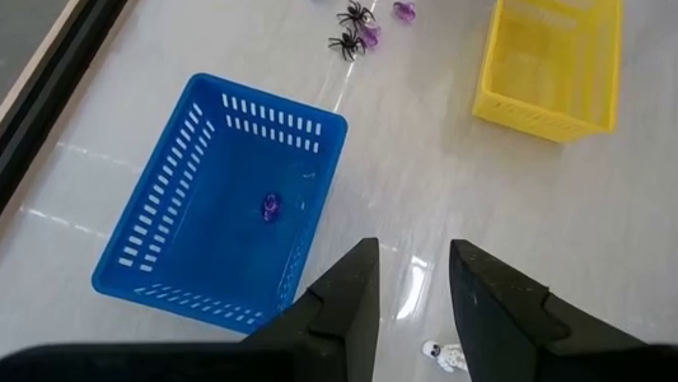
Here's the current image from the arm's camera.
closest to fingertips between the small purple trinket located at <402, 8> and the white skeleton located at <447, 353>:
white skeleton
camera-to-blue basket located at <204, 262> distance (centimetres):
29.8
lateral gap from the fingertips to the blue basket (centimetres; use signs: + is right):
-13.8
